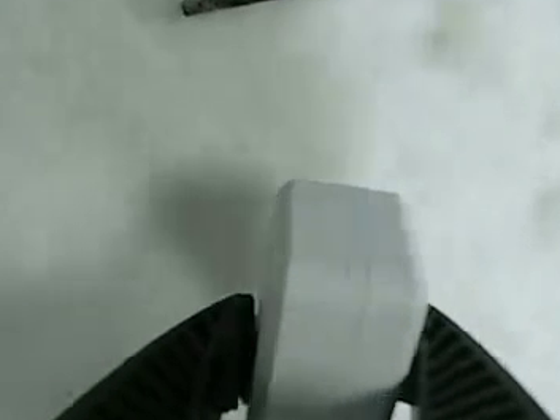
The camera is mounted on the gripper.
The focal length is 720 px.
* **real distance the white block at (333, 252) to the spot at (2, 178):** 8 cm
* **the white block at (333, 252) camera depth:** 11 cm
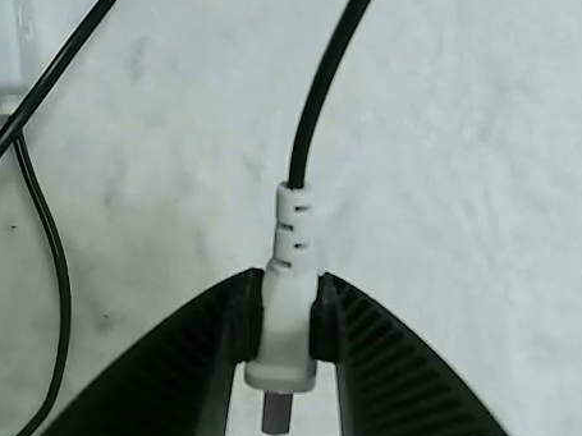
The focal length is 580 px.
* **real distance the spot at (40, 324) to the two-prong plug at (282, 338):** 12 cm
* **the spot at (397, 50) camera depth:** 23 cm
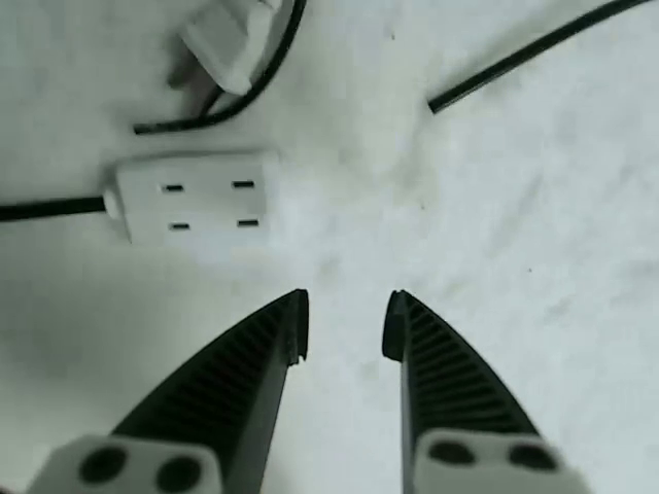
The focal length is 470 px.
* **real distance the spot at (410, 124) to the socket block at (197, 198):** 7 cm
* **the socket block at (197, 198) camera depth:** 14 cm
